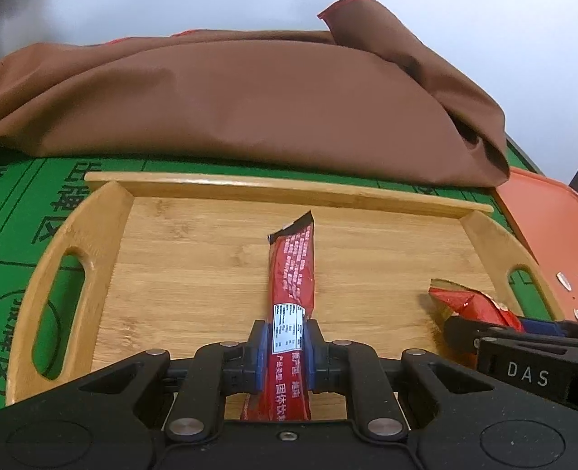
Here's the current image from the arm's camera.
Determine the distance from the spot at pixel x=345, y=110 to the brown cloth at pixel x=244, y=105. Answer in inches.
4.4 inches.
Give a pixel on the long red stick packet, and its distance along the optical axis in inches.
x=292, y=269, 7.4 inches
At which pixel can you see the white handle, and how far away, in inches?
White handle not visible.
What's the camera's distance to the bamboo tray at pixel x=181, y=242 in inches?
9.0 inches.
